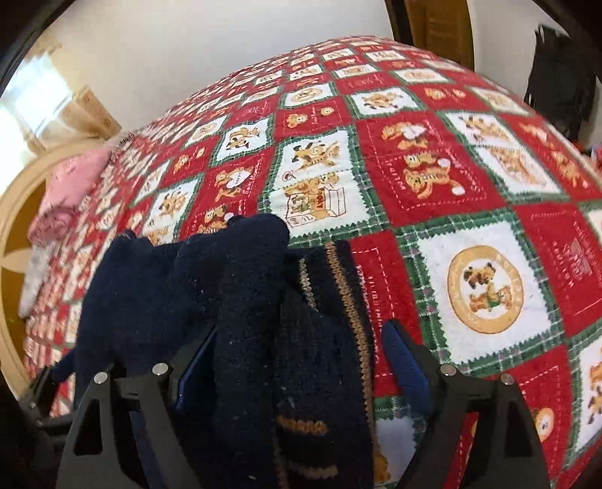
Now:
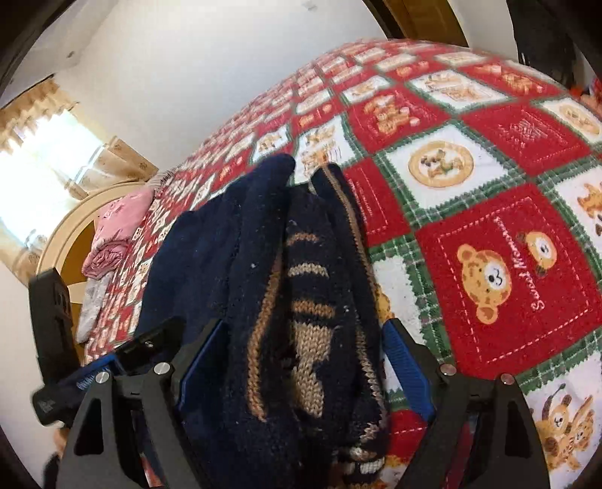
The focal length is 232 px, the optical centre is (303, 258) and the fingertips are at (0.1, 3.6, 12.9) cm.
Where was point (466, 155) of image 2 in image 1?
[517, 286]
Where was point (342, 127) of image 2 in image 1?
[349, 153]
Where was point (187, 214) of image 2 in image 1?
[124, 239]
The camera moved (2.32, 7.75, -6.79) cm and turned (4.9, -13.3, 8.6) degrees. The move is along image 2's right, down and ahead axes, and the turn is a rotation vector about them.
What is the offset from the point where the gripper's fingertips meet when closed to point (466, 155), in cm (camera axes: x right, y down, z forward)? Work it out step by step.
Same point in image 1: (517, 286)
Lens distortion: too large to triangulate
Estimated depth ≈ 12.5 cm
Right of the camera ≈ 11.9 cm
Down from the camera ≈ -7.5 cm
Offset = (right, down, depth) − fingertips = (11.9, -7.5, 12.5) − (0.1, 3.6, 12.9) = (11.8, -11.1, -0.4) cm
Would closing now pinch that exact spot? no
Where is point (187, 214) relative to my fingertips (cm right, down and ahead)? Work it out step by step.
Same point in image 1: (124, 239)
Lens distortion: too large to triangulate
Estimated depth ≈ 24.4 cm
Right of the camera ≈ -13.6 cm
Down from the camera ≈ -5.2 cm
Offset = (right, down, depth) − fingertips = (-13.6, -5.2, 24.4) − (0.1, 3.6, 12.9) = (-13.7, -8.8, 11.5) cm
Would closing now pinch that exact spot? no
